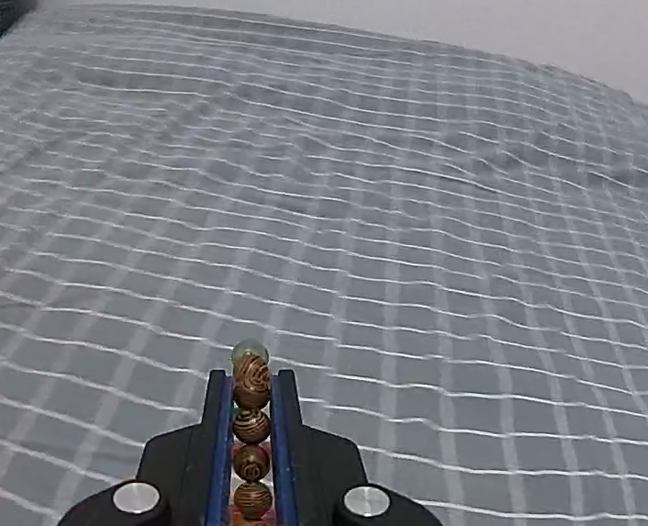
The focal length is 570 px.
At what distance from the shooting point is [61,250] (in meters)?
0.511

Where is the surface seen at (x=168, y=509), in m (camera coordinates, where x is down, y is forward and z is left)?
(0.036, 0.074, 0.022)

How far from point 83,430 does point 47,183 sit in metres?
0.386

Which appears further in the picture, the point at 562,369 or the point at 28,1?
the point at 28,1

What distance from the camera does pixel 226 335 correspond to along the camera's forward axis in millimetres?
447

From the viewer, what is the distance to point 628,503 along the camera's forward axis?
13.76 inches

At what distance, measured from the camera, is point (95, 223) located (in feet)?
1.836

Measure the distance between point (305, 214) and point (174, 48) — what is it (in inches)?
21.08

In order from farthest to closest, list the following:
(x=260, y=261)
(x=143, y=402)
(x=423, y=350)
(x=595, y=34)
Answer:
(x=595, y=34) → (x=260, y=261) → (x=423, y=350) → (x=143, y=402)

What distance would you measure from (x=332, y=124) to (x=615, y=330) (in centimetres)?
51.1

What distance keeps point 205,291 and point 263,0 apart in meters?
0.822

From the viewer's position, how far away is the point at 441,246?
622 millimetres

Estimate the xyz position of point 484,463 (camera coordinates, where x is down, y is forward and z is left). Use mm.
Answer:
(142, 377, -117)

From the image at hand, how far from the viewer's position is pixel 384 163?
2.521ft

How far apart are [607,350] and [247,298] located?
1.167ft

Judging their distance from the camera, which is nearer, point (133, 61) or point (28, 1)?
point (133, 61)

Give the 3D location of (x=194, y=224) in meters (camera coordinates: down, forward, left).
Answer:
(-0.041, 0.592, 0.138)

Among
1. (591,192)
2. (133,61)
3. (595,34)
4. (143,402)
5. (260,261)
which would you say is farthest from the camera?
(595,34)

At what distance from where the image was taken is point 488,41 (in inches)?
41.99

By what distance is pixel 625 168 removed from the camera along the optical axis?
2.775ft

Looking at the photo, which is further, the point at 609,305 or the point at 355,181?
the point at 355,181

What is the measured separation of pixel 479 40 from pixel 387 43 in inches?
7.78

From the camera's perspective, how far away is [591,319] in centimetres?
55.0
